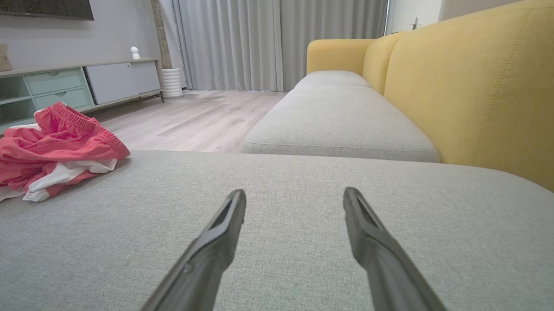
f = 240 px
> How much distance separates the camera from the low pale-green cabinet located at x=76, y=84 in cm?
202 centimeters
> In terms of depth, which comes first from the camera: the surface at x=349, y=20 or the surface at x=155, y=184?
the surface at x=155, y=184
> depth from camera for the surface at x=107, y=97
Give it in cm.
228 centimeters
